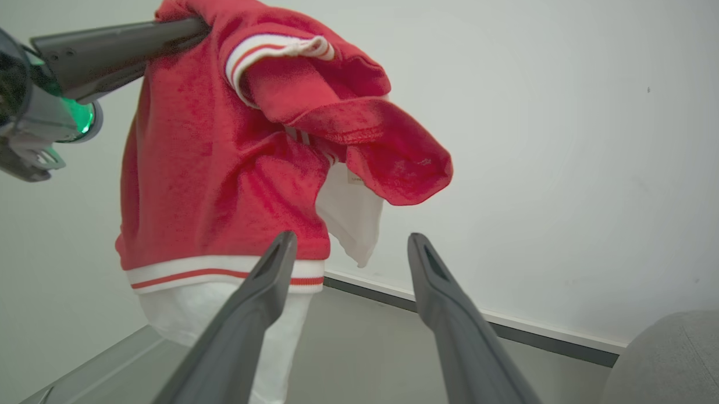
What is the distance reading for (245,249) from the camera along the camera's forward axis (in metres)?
0.148

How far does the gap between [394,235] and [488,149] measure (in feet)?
1.052

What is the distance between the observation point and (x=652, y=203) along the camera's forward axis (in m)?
0.498

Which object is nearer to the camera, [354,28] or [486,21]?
[486,21]

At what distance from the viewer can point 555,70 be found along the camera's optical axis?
51.7cm

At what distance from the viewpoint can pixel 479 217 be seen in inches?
25.96

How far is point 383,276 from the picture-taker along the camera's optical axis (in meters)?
0.852

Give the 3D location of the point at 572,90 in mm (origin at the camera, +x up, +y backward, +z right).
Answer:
(199, -514, 382)

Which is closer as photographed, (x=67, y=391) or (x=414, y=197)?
(x=414, y=197)

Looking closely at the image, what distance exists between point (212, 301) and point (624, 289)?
759 mm

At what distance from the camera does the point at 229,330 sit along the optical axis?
0.065 metres

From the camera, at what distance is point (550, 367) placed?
0.622 metres

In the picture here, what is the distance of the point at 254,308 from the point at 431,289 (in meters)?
0.050

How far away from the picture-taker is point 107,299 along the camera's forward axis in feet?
2.067

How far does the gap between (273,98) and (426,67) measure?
0.578m

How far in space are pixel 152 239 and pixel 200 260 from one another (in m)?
0.033

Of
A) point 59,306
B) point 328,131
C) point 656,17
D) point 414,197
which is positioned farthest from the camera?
point 59,306

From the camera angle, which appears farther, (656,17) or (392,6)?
(392,6)

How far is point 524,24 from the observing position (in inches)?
20.47

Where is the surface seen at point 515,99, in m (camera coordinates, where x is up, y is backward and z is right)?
(0.199, -0.561, 0.301)

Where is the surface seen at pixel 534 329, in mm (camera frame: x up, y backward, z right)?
(-309, -658, 424)

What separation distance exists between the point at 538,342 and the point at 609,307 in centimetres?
17.8

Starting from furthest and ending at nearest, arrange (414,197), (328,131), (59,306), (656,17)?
1. (59,306)
2. (656,17)
3. (414,197)
4. (328,131)
